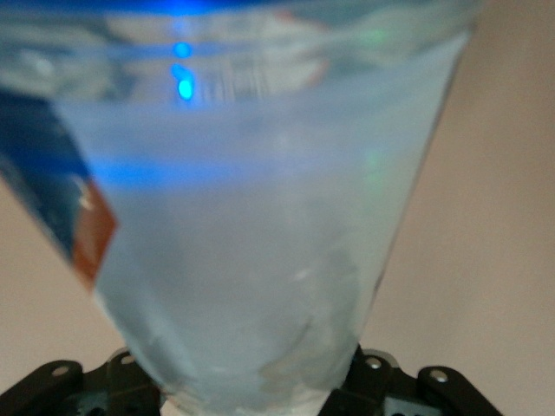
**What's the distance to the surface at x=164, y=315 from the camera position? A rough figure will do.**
8in

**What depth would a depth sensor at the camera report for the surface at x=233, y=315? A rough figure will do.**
8in

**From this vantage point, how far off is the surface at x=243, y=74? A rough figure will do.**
8in

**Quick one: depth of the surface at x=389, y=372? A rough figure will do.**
4in

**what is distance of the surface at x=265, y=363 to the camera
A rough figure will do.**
7in

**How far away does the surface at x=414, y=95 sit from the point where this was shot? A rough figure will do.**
8in

